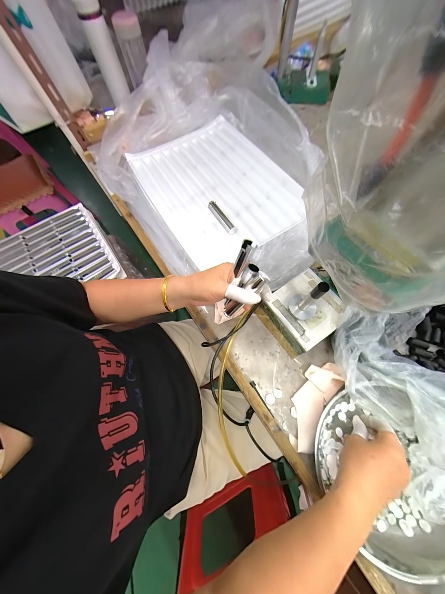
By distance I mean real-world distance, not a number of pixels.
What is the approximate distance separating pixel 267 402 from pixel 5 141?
1976mm

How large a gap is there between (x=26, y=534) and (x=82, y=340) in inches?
5.94

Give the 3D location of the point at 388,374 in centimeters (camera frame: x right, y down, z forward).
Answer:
(28.1, 13.1, 32.9)

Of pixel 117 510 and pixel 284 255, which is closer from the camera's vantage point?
pixel 117 510

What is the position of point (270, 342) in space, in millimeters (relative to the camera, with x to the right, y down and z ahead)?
(99, 93, 400)

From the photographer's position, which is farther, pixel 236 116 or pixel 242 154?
pixel 236 116

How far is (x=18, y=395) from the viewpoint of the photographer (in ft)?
0.55

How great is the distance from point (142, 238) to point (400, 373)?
0.57 metres

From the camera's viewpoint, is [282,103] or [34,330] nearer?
[34,330]

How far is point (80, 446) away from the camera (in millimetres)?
180

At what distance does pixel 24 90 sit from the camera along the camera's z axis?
0.47m

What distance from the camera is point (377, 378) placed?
1.071ft

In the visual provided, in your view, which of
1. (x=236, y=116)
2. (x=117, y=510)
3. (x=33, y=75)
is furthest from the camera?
(x=236, y=116)

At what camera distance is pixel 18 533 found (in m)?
0.13

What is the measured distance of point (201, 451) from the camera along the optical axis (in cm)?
37.8

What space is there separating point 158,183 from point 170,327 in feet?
1.19

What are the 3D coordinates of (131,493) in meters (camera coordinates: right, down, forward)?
(-0.088, 0.189, 0.188)

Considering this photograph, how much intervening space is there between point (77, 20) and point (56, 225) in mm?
630

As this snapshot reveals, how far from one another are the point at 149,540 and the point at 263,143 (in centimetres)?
129.7

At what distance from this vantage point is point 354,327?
343 millimetres

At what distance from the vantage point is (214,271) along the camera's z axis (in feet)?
0.94

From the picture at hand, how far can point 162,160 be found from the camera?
52.8cm

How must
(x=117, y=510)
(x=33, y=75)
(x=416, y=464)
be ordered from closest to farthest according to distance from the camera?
(x=117, y=510) → (x=416, y=464) → (x=33, y=75)
